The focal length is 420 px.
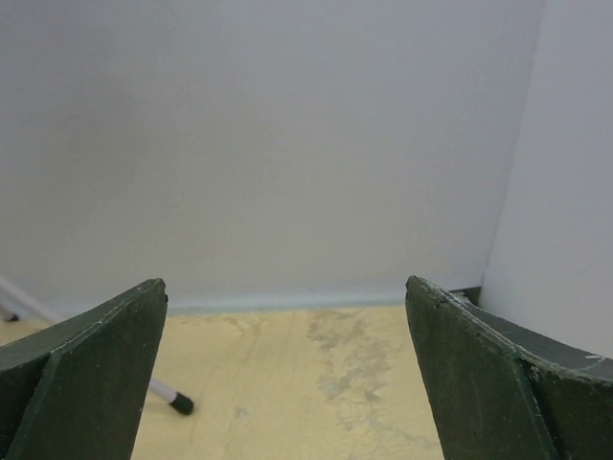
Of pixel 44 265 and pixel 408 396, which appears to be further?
pixel 44 265

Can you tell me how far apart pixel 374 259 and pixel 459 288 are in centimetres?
15.3

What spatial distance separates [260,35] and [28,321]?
1.799 ft

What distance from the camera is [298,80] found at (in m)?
0.508

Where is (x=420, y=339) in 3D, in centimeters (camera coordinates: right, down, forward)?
(3.7, 3.6, 13.6)

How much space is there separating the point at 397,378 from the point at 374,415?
0.064 meters

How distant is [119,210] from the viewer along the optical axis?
1.882 ft

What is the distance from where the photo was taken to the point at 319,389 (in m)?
0.501

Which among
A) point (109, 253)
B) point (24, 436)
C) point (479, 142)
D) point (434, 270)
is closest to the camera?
point (24, 436)

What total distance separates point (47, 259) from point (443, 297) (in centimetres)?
64.7

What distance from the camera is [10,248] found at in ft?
1.943

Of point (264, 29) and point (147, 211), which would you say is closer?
point (264, 29)

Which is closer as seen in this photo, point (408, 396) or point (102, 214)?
point (408, 396)

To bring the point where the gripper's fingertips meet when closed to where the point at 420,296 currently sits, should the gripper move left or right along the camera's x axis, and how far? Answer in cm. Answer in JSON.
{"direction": "right", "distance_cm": 4.5}

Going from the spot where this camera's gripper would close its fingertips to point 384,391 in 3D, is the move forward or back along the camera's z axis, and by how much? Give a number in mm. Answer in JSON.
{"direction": "forward", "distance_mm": 351}

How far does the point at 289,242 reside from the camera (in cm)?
61.4

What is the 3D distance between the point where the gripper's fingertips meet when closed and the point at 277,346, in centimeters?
44.2

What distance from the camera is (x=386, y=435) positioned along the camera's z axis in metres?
0.446

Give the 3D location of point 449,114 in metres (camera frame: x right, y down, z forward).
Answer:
(0.181, -0.147, 0.538)

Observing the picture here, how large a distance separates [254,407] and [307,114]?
1.185 ft

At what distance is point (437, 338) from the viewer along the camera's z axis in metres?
0.120

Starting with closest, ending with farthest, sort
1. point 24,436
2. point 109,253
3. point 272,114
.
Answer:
point 24,436, point 272,114, point 109,253

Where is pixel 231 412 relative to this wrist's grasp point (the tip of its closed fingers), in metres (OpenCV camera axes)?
(-0.079, 0.183, 0.326)

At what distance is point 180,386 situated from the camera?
0.506m

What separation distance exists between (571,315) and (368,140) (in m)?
0.308

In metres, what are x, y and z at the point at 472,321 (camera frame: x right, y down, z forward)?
(0.040, 0.022, 0.101)

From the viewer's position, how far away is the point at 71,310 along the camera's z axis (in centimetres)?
64.7
